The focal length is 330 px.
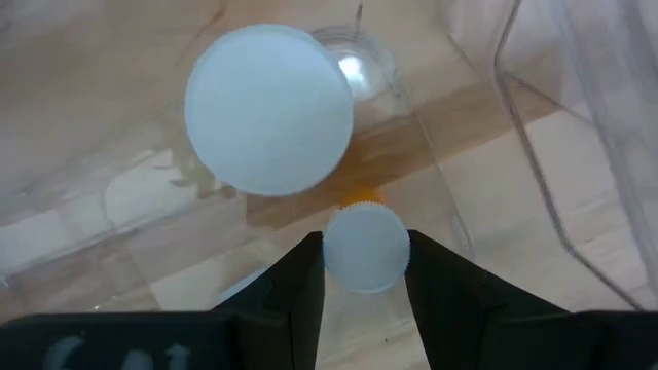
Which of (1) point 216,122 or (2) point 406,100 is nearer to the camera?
(1) point 216,122

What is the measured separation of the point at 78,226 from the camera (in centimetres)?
17.1

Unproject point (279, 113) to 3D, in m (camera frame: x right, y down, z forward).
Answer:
(-0.014, -0.020, 0.087)

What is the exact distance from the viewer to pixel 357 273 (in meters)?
0.100

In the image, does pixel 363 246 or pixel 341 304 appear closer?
pixel 363 246

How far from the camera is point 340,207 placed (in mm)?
164

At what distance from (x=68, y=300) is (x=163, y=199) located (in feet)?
0.266

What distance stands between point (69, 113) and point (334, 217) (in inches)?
5.88

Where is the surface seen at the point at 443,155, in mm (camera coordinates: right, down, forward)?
(53, -16, 159)

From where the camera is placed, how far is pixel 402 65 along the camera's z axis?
0.152 m

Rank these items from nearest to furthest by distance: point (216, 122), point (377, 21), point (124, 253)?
point (216, 122), point (377, 21), point (124, 253)

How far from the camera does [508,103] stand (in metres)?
0.154

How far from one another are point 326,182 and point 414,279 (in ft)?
0.263

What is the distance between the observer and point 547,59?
0.492 ft

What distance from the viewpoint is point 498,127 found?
15.6 centimetres

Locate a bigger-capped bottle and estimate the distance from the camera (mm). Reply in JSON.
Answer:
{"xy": [269, 109], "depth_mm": 87}

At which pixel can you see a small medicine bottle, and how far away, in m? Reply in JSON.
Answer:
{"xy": [366, 248], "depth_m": 0.100}

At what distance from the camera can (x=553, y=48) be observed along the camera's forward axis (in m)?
0.149

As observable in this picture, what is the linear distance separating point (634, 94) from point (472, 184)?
83 millimetres
